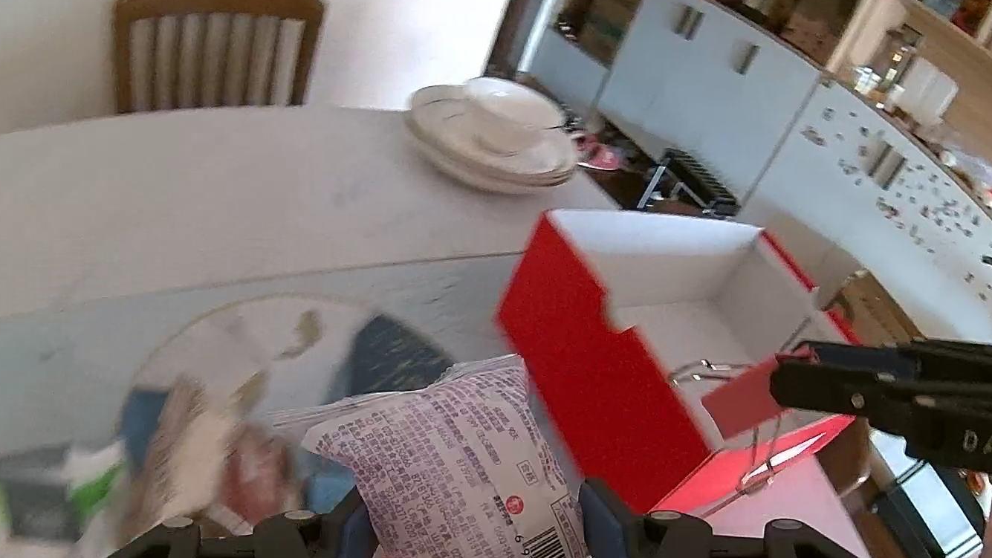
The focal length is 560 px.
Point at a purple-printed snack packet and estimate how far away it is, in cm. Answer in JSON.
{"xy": [458, 477], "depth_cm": 13.1}
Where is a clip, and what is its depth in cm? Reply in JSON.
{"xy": [741, 406], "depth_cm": 21.7}
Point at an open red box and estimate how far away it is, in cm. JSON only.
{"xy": [592, 351], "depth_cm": 35.1}
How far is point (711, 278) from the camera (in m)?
0.543
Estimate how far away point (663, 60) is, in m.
2.189
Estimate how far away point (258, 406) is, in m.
0.333
